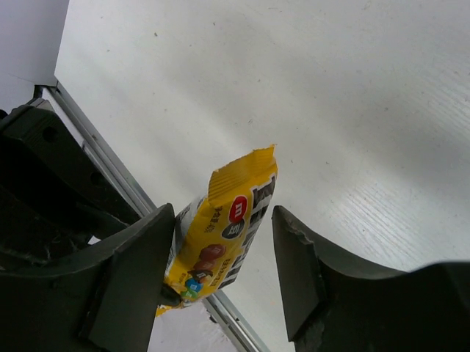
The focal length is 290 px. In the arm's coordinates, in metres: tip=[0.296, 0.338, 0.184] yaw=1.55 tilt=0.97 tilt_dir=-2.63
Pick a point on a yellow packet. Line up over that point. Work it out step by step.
Yellow packet: pixel (216, 227)
Spot straight below the gripper: (223, 212)
Gap right in the picture ≈ 0.010 m (measured parallel to the ground, though from here the point appears left of the landing spot)
Gap up in the picture ≈ -0.003 m
Picture right, in the arm's axes = (cos(yaw), sin(yaw)) = (cos(1.55), sin(1.55)) = (0.021, 1.000)
Picture up, in the arm's axes = (-sin(yaw), cos(yaw)) = (-1.000, 0.021)
Move = gap right × picture right + gap up × picture up = 0.010 × (0.021, 1.000) + (-0.003) × (-1.000, 0.021) = (0.003, 0.010) m
Goal = tip + move = (0.296, 0.338) + (0.003, 0.010) = (0.299, 0.348) m
Length of the move = √(0.003² + 0.010²) = 0.010 m
Lined up to begin with (within 0.02 m)? 0.010 < 0.02, so yes
